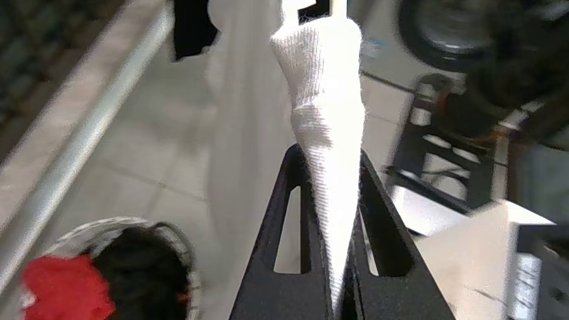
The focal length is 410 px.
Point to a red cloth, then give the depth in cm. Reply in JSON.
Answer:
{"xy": [65, 303], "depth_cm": 83.8}

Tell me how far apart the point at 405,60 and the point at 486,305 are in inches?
58.59

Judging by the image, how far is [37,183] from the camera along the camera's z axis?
103.6 centimetres

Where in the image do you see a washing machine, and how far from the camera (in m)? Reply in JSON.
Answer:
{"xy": [464, 5], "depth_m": 1.490}

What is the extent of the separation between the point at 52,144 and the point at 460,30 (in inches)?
54.79

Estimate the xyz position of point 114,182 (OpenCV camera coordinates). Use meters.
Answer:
(-0.573, 0.076, 1.383)

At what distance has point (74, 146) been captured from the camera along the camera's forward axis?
1.195m

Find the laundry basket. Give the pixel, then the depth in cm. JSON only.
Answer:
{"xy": [179, 291], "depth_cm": 96.1}

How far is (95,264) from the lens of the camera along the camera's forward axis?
0.935 meters

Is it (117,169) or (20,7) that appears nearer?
(20,7)

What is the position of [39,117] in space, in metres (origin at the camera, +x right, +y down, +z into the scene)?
(-0.652, -0.112, 1.095)

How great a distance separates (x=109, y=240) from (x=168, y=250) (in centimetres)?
15.0

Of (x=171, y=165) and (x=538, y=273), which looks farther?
(x=171, y=165)

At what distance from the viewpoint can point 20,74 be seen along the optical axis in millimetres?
1072

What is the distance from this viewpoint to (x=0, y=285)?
3.527 feet

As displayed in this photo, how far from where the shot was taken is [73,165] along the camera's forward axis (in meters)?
1.243

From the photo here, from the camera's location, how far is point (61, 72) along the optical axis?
1.130 meters

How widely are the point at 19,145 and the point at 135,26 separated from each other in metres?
0.511

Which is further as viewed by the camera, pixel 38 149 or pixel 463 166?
pixel 38 149

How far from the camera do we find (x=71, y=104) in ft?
3.754
